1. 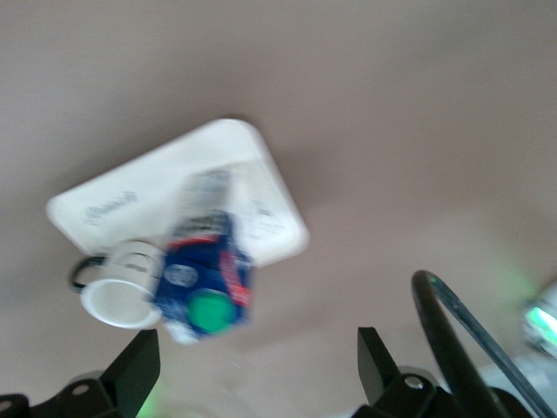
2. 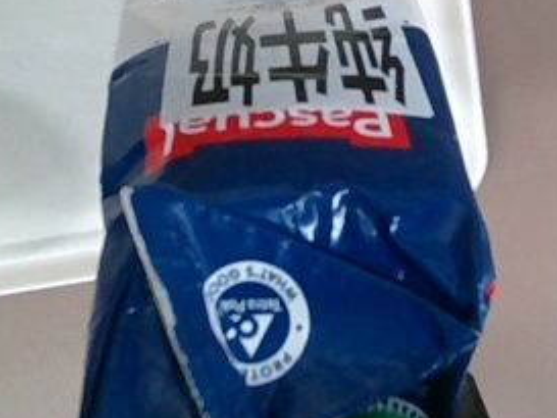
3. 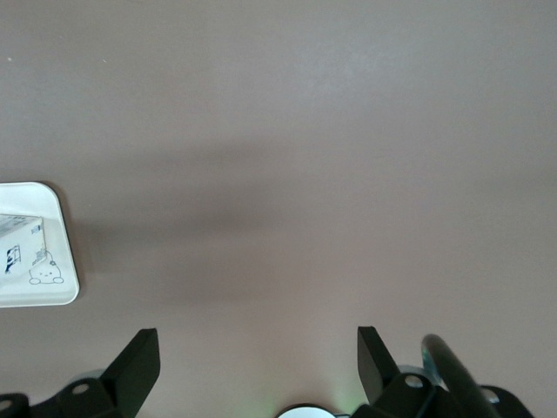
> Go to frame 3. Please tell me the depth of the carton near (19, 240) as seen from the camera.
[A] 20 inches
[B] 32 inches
[A] 20 inches
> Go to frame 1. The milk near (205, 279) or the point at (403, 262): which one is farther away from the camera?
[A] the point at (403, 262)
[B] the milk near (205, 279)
[A] the point at (403, 262)
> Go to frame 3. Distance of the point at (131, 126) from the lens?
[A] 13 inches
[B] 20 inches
[B] 20 inches
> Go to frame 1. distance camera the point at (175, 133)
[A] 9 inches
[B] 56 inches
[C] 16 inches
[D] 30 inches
[C] 16 inches
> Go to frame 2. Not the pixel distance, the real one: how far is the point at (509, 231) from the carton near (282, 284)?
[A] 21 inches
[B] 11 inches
[B] 11 inches
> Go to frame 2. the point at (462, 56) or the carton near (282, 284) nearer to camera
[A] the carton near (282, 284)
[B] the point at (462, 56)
[A] the carton near (282, 284)
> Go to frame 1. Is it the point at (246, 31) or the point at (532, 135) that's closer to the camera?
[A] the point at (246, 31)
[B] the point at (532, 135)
[A] the point at (246, 31)
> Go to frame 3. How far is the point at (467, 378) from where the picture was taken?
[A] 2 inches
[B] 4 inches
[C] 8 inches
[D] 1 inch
[B] 4 inches
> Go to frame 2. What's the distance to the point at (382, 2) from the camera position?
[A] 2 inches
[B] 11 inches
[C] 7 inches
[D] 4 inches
[C] 7 inches
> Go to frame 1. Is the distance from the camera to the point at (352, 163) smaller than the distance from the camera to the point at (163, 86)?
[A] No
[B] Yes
[A] No
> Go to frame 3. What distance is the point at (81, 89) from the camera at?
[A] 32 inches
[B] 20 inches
[B] 20 inches
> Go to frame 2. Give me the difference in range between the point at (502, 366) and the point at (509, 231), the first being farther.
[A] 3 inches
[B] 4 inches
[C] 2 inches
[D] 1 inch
[A] 3 inches
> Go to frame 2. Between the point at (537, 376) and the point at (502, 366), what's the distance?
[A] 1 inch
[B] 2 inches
[A] 1 inch
